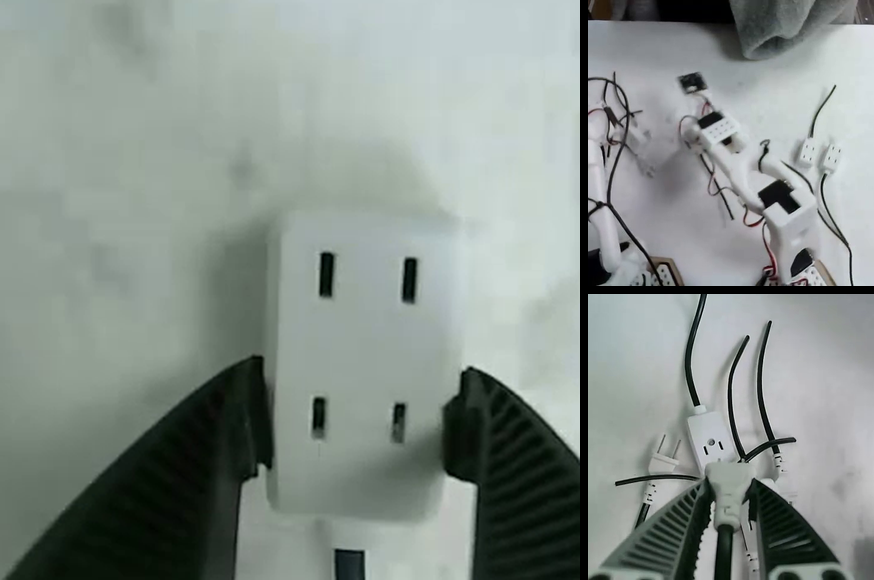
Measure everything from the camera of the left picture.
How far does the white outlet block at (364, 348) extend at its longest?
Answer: It measures roughly 5.3 centimeters.
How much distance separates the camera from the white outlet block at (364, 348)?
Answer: The depth is 12.1 centimeters.
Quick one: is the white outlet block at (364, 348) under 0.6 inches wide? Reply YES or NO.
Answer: NO
